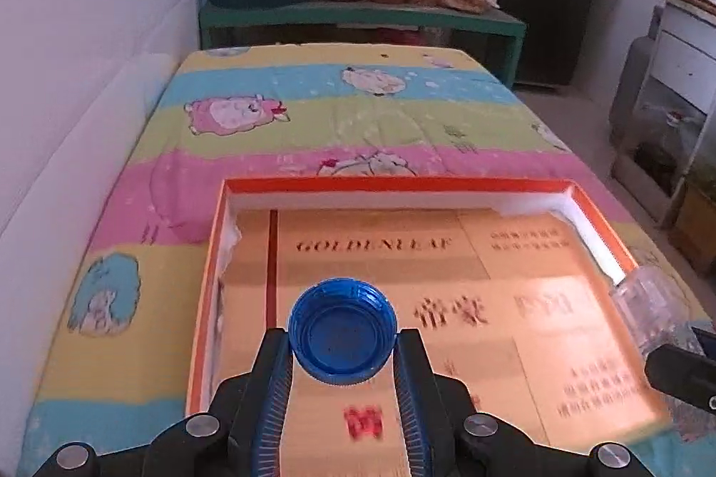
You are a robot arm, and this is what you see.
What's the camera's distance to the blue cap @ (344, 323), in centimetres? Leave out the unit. 12.7
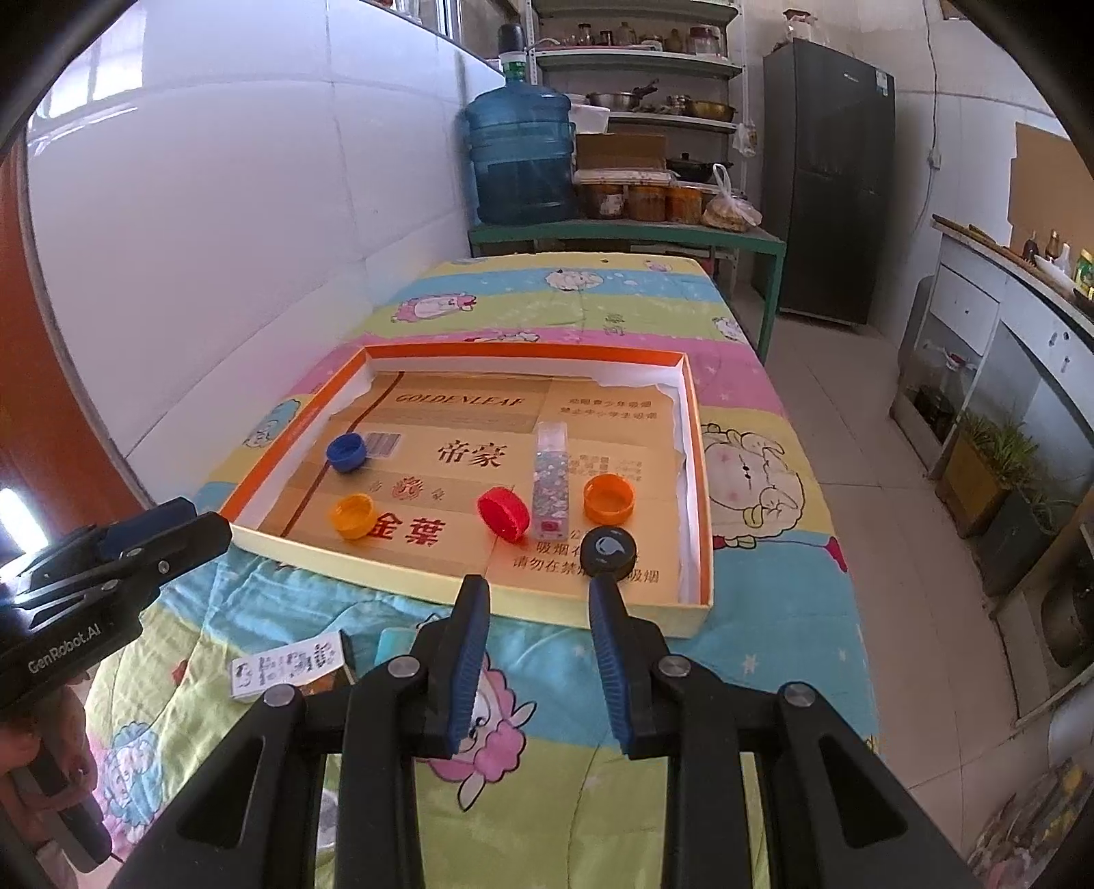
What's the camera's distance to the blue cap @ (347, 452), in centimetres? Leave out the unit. 29.0
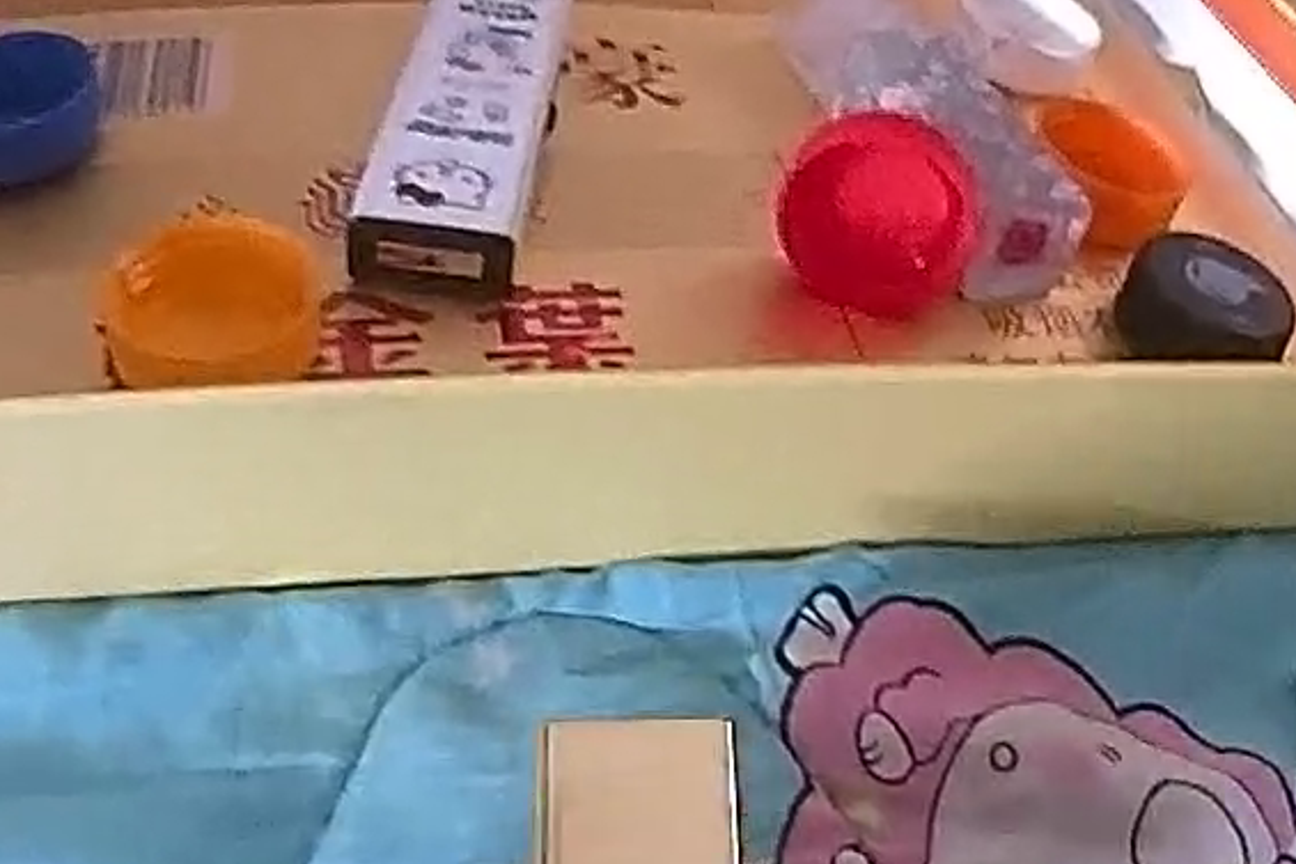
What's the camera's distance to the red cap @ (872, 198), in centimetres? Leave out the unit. 20.4
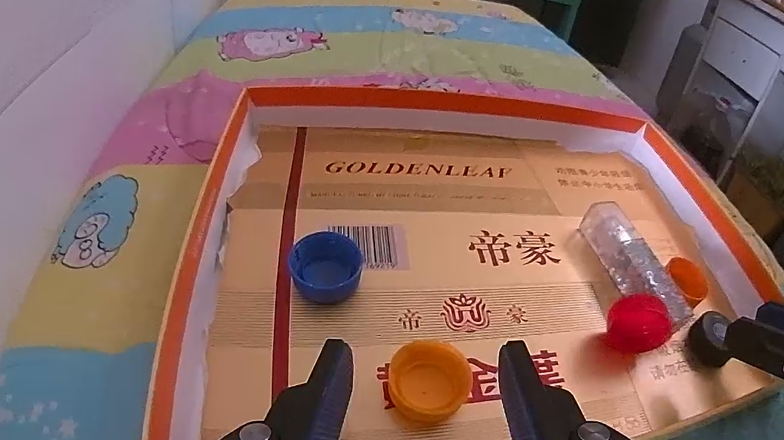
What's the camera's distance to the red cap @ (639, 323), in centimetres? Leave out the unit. 17.0
